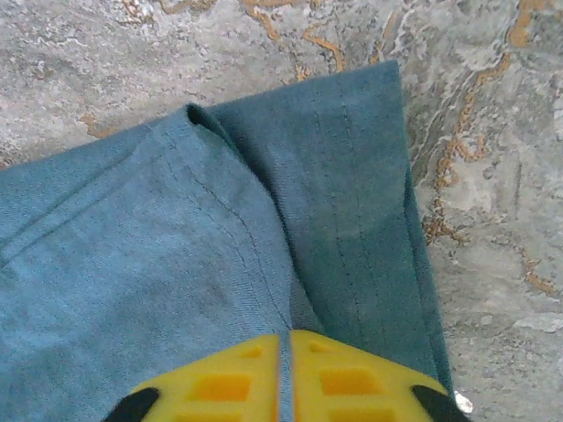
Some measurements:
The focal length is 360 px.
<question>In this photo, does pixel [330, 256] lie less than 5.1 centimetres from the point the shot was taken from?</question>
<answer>No.</answer>
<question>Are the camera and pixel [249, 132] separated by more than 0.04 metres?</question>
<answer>Yes.</answer>
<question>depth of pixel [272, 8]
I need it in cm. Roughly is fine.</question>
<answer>Approximately 9 centimetres.</answer>
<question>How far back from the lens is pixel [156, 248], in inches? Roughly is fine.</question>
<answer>Approximately 4 inches.</answer>
